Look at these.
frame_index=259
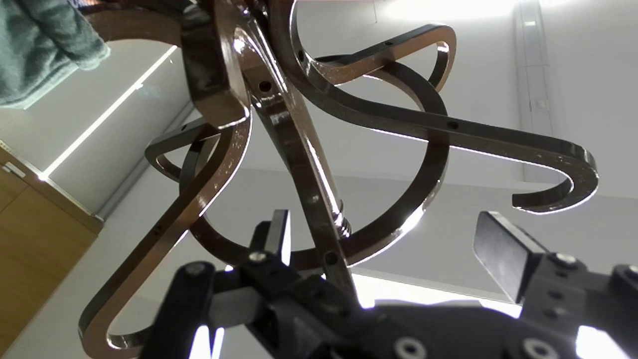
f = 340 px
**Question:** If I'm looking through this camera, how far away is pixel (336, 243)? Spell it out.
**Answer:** twenty-four centimetres

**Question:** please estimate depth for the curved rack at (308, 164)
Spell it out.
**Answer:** twenty-five centimetres

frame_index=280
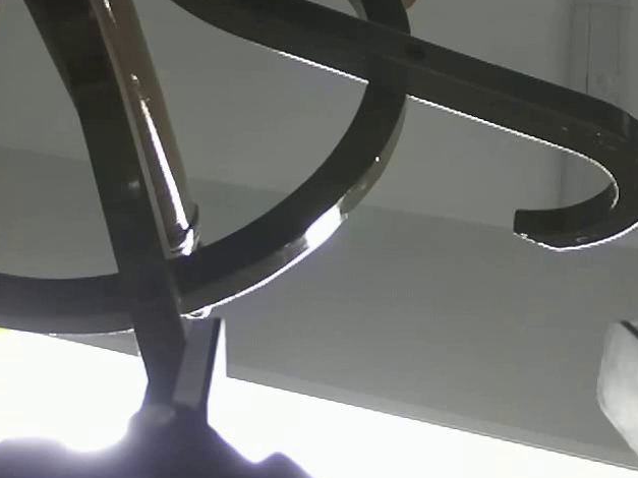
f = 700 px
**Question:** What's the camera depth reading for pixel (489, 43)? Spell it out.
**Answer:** two hundred thirty-three centimetres

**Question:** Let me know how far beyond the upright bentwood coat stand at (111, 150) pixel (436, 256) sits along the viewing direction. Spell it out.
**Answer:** ninety-eight centimetres

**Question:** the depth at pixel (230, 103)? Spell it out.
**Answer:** two hundred three centimetres

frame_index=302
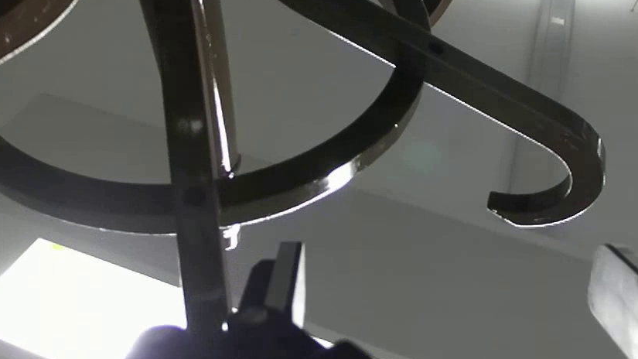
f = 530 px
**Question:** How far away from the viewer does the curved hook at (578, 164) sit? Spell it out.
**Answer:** twenty-nine centimetres

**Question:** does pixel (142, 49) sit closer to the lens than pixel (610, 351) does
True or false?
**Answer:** false

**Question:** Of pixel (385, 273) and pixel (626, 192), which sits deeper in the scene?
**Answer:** pixel (626, 192)

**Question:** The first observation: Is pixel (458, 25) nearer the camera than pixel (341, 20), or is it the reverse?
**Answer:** pixel (458, 25)

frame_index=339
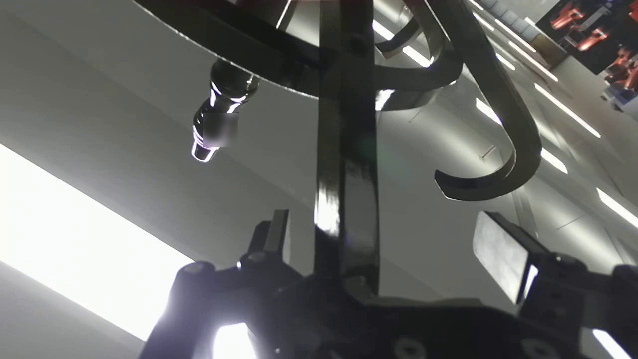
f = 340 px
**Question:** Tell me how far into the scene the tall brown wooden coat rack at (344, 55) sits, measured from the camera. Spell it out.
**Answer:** thirteen centimetres

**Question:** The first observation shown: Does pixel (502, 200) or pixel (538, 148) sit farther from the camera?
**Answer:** pixel (502, 200)

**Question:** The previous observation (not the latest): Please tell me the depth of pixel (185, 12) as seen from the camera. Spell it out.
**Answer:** twenty-two centimetres

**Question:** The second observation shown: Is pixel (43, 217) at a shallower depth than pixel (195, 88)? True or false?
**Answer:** true

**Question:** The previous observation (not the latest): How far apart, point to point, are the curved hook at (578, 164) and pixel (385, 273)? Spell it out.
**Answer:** eighty-six centimetres

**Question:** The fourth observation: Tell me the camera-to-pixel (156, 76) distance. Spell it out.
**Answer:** one hundred eighty-four centimetres

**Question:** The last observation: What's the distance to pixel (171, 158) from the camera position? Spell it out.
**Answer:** one hundred five centimetres

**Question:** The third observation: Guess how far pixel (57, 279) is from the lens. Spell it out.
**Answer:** one hundred nine centimetres

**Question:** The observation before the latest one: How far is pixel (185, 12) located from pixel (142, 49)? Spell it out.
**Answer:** two hundred thirty centimetres

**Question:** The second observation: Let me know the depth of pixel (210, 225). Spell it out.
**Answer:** one hundred twenty-eight centimetres

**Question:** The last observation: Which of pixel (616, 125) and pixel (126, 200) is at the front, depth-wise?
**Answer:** pixel (126, 200)

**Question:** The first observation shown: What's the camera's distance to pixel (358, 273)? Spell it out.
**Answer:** one hundred nine centimetres

